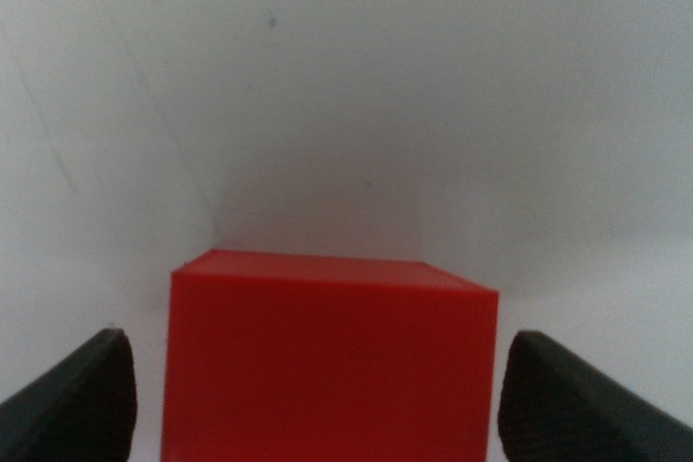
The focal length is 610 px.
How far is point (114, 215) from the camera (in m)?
0.138
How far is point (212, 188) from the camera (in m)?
0.138
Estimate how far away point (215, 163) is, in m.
0.138
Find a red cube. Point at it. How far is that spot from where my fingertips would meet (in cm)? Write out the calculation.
Where the fingertips would meet: at (316, 380), depth ≈ 11.9 cm
Red cube: at (331, 361), depth ≈ 9.8 cm
Forward = object depth − fingertip depth = 9.8 − 11.9 = -2.1 cm
Right of the fingertips ≈ 0.1 cm
Down from the fingertips ≈ -0.8 cm
Total distance = √(forward² + right² + down²) = √((-2.1)² + 0.1² + (-0.8)²) = 2.2 cm
